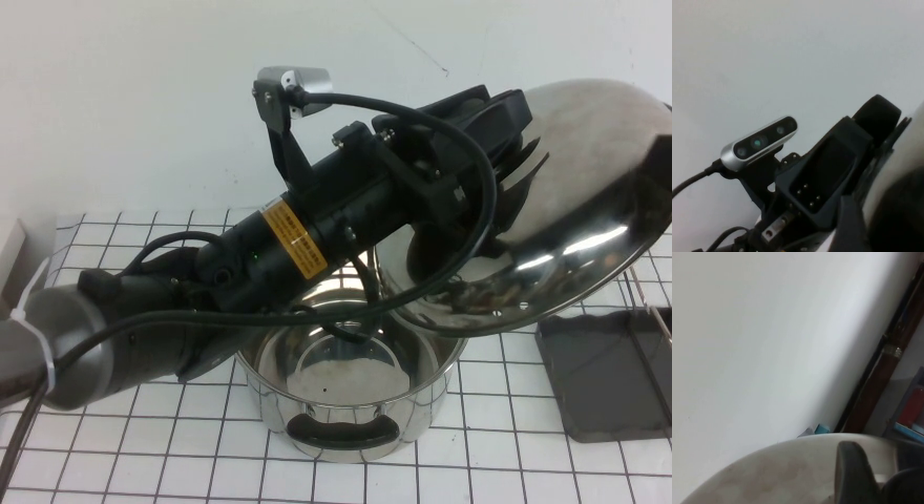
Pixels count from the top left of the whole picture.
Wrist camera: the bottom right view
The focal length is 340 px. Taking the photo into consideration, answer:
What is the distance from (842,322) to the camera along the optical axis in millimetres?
1440

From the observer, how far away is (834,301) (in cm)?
119.7

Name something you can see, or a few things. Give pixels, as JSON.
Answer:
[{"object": "dome", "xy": [783, 479]}]

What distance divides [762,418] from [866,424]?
260.9cm

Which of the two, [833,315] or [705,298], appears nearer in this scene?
[705,298]

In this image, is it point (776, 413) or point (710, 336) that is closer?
point (710, 336)

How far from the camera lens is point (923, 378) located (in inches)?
127.58

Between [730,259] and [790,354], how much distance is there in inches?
19.48

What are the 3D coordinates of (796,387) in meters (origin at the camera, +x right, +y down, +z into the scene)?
(-0.005, 0.036, 1.247)

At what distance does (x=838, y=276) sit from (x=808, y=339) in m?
0.219

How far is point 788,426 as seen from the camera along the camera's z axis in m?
1.395

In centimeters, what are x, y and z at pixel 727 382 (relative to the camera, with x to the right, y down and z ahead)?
(-15.4, 1.0, 73.3)

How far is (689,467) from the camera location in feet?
2.467

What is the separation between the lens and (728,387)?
2.455ft

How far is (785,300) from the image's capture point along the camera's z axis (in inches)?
32.19

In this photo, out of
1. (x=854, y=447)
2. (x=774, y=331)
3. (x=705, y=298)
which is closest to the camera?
(x=854, y=447)

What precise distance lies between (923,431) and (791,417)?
2.256 metres

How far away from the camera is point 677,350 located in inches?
20.96
